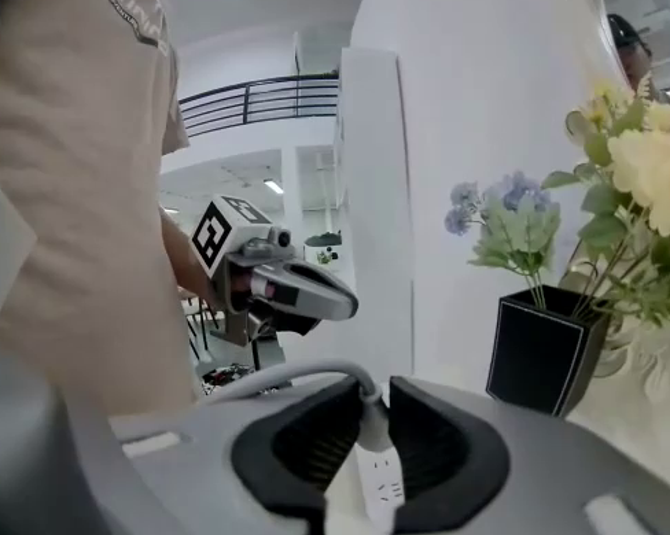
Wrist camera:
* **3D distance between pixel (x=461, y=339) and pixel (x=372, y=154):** 76 cm
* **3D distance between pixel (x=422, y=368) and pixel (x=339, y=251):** 135 cm
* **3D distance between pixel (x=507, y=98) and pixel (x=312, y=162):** 354 cm
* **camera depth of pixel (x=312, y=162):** 338 cm
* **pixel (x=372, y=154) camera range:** 78 cm
